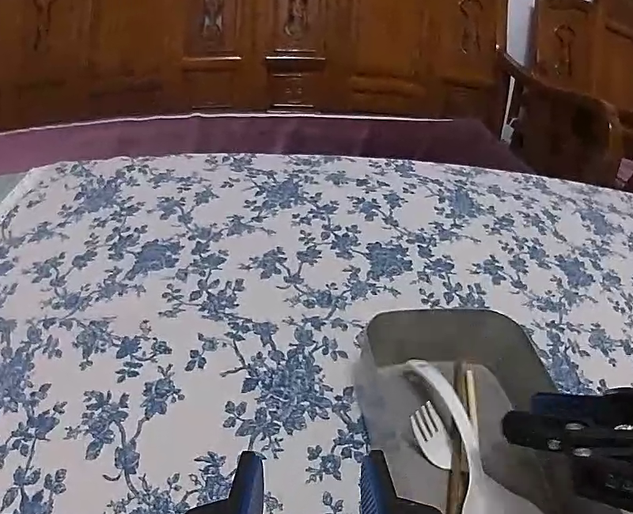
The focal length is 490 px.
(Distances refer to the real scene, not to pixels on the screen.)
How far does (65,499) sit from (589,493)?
0.287m

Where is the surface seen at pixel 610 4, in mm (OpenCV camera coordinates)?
(928, -871, 1215)

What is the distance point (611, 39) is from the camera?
1264mm

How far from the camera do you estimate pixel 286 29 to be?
121.9 cm

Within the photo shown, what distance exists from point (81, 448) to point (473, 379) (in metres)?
0.288

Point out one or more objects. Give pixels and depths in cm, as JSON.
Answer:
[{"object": "white fork", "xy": [430, 432], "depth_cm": 29.7}, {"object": "grey metal tray", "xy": [441, 334], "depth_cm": 35.3}, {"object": "white ladle-like spoon", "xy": [481, 504], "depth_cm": 25.5}]

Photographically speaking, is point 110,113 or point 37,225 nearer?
point 37,225

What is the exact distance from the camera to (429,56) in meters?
1.272

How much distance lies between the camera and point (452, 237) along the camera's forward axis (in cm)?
54.5

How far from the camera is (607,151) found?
0.816 m

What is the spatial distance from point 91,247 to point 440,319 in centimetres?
35.8

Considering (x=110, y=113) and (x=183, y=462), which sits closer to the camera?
(x=183, y=462)

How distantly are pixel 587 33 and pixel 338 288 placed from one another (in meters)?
1.397

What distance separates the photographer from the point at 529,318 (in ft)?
1.420

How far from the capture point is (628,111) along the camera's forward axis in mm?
888

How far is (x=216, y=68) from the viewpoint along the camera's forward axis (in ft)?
4.033

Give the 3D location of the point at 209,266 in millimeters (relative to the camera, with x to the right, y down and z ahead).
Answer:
(-102, 8, 460)

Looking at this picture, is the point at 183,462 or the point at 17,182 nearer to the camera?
the point at 183,462
